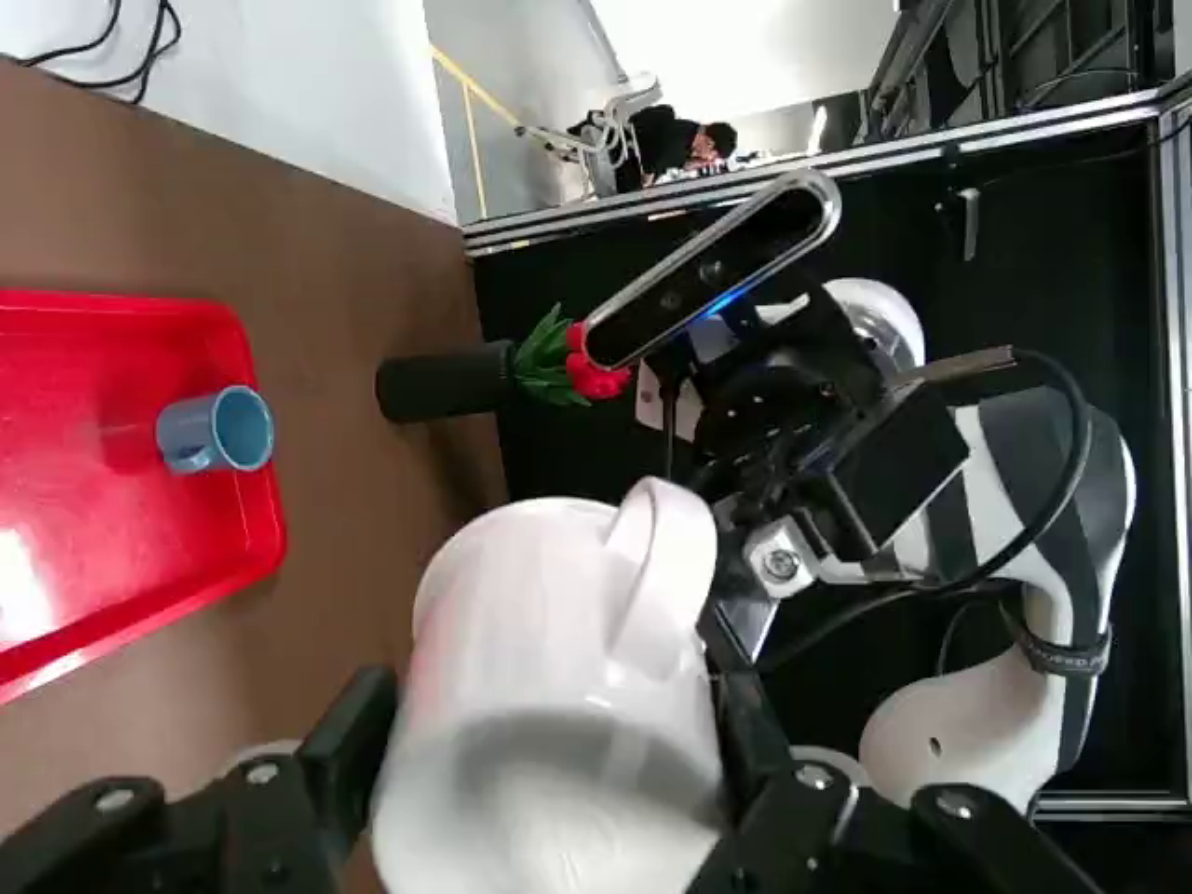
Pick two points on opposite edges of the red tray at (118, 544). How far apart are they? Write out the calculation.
True size ≈ 27.4 cm
Edge pixels: (142, 298), (142, 634)
Apparent size = 634 - 298 = 336 px
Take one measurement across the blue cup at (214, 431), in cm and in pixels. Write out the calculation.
True size ≈ 6.6 cm
Edge pixels: (212, 393), (216, 469)
Apparent size = √((216 - 212)² + (469 - 393)²) = 76 px
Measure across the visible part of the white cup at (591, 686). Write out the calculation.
True size ≈ 5.5 cm
Edge pixels: (405, 686), (706, 686)
Apparent size = 706 - 405 = 301 px
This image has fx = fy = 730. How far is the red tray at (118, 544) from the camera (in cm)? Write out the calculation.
Distance = focal length × true size / apparent size = 730 × 27.4 / 336 = 59.5 cm
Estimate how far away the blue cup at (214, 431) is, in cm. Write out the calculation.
Distance = focal length × true size / apparent size = 730 × 6.6 / 76 = 63.4 cm
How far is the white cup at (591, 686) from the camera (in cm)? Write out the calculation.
Distance = focal length × true size / apparent size = 730 × 5.5 / 301 = 13.3 cm
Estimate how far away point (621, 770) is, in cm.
12.1
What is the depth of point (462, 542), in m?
0.160
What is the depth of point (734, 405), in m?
0.272
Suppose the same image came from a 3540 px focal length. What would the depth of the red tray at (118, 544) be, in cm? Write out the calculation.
Distance = focal length × true size / apparent size = 3540 × 27.4 / 336 = 288.7 cm
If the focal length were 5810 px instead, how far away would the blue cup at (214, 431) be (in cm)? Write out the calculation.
Distance = focal length × true size / apparent size = 5810 × 6.6 / 76 = 504.6 cm
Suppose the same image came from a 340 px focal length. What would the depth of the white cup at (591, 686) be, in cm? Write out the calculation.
Distance = focal length × true size / apparent size = 340 × 5.5 / 301 = 6.2 cm
